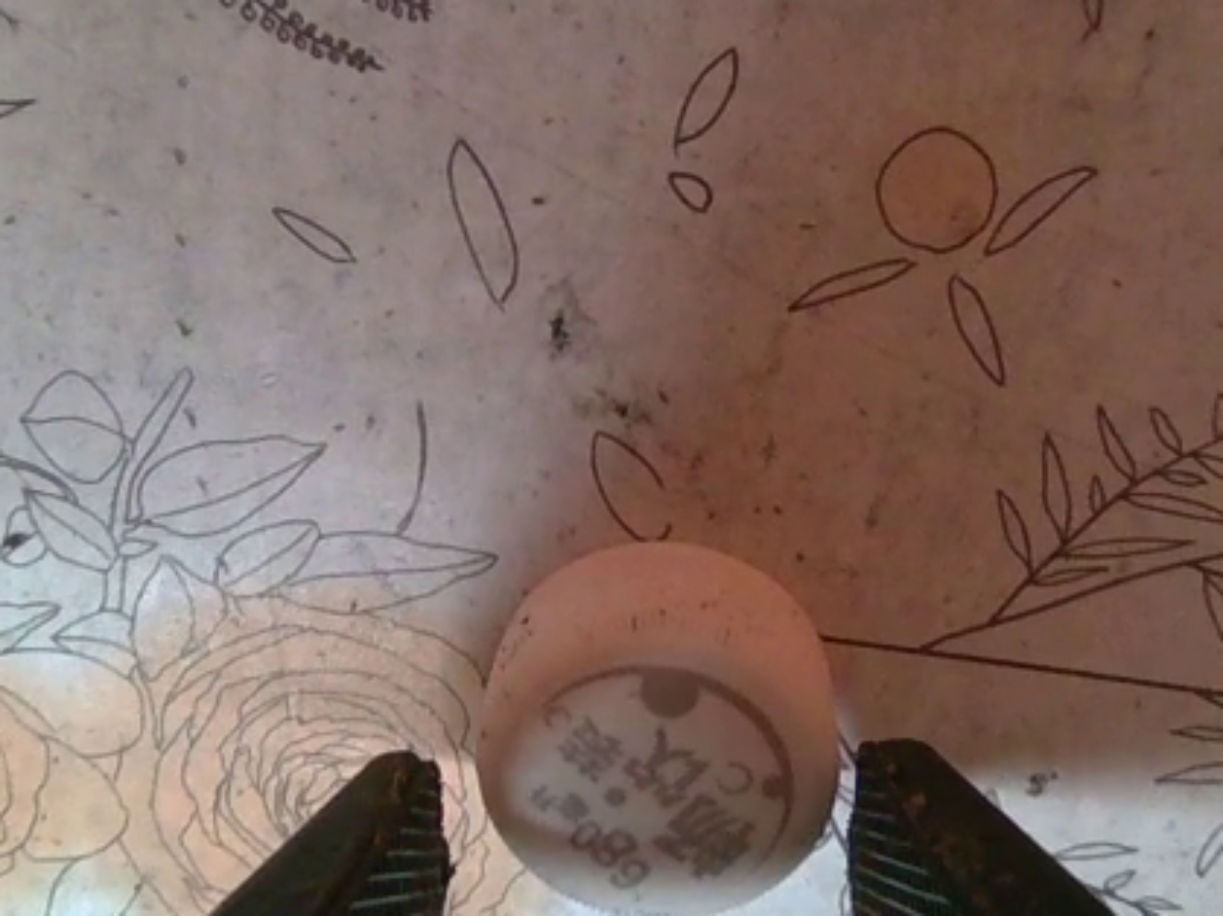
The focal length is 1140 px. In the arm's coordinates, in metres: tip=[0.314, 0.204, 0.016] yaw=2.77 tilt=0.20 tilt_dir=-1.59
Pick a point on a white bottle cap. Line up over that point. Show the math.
White bottle cap: at (658, 724)
Where the gripper would land: (649, 802)
Error right in the picture ≈ 0.001 m
Error up in the picture ≈ 0.011 m
Picture right, in the arm's axes = (cos(yaw), sin(yaw)) = (cos(2.77), sin(2.77)) = (-0.932, 0.363)
Picture up, in the arm's axes = (-sin(yaw), cos(yaw)) = (-0.363, -0.932)
Move = error right * picture right + error up * picture up = 0.001 * (-0.932, 0.363) + 0.011 * (-0.363, -0.932) = (-0.005, -0.010) m
Target = tip + move = (0.314, 0.204) + (-0.005, -0.010) = (0.309, 0.194) m
Distance to move = sqrt((-0.005)^2 + (-0.010)^2) = 0.011 m
Lined up to begin with (within 0.02 m)? 0.011 < 0.02, so yes
